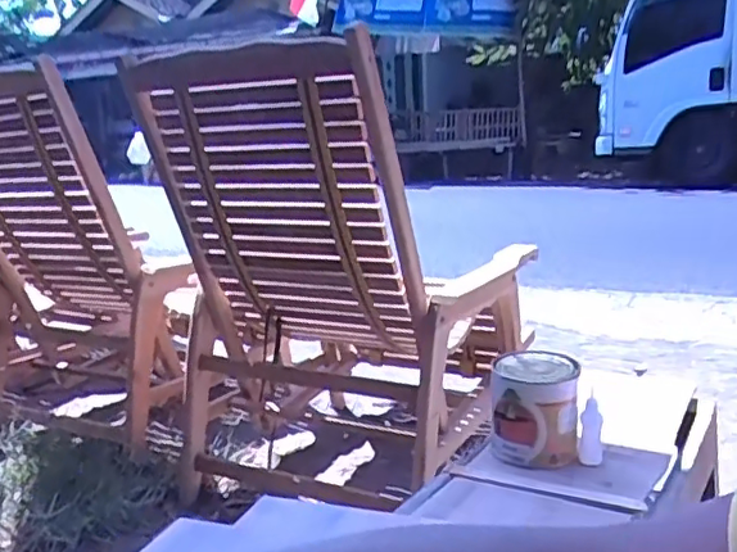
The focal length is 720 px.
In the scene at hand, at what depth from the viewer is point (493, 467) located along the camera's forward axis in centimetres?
80.2

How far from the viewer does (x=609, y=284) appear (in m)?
2.81

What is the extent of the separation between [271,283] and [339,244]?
0.23 m

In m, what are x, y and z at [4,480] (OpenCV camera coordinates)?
(-0.798, 0.449, 1.573)

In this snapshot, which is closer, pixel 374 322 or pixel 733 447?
pixel 374 322

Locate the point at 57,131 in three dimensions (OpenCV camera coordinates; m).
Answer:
(-0.703, -0.326, 1.619)

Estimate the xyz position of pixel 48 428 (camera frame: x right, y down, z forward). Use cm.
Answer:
(-79.6, 37.8, 178.2)

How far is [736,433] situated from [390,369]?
2.924ft

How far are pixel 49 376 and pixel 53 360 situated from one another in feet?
0.21

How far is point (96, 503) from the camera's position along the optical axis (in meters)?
1.43

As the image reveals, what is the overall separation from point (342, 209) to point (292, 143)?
15.7cm

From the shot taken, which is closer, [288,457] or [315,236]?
[315,236]

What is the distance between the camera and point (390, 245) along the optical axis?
4.240 ft

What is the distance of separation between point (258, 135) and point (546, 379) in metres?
0.81

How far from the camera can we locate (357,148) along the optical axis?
4.041 ft

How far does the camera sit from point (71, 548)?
132.5 cm

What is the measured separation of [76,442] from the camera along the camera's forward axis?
1.79 m

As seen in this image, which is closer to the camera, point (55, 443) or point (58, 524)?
point (58, 524)

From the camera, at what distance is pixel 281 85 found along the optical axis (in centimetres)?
129.4

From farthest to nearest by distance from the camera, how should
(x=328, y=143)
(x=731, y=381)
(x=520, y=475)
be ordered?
(x=731, y=381) → (x=328, y=143) → (x=520, y=475)

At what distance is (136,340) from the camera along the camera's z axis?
1.75 m

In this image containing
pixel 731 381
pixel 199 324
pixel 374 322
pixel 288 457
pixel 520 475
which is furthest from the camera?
pixel 731 381

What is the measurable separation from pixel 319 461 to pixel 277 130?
0.90 meters
